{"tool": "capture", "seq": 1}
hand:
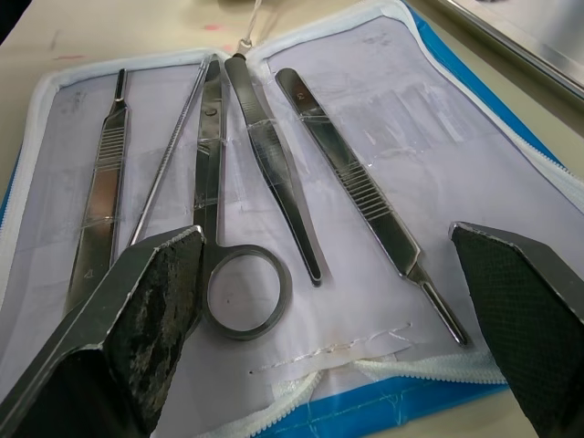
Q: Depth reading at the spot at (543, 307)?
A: 64 millimetres.
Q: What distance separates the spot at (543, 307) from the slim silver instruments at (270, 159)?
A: 87 millimetres.
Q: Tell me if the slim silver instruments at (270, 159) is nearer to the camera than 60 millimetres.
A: Nope.
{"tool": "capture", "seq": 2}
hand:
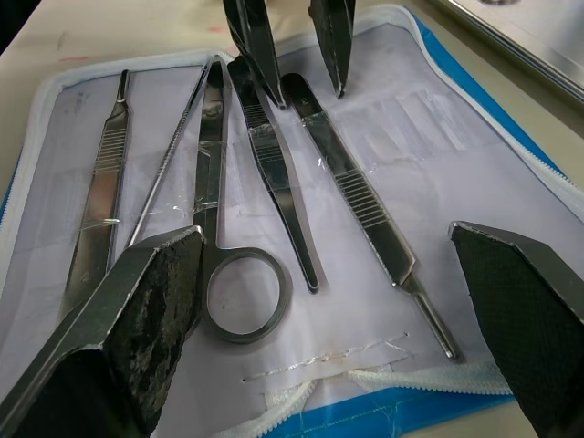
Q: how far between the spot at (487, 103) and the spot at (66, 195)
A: 155 millimetres.
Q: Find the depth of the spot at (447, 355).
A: 84 millimetres.
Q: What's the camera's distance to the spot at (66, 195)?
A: 121 millimetres.
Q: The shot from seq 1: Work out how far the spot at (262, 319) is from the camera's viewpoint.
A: 93 millimetres.
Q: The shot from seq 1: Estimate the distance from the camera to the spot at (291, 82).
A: 149 millimetres.
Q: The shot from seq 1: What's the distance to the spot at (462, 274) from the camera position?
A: 96 millimetres.
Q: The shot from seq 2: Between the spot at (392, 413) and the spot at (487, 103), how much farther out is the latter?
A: 54 millimetres.
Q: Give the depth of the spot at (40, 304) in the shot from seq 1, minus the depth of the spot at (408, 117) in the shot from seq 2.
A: -34 millimetres.
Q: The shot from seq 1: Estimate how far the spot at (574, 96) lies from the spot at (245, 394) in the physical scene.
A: 151 millimetres.
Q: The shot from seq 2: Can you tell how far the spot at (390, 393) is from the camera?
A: 81 millimetres.
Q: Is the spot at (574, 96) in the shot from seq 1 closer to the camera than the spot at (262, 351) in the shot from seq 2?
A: Nope.
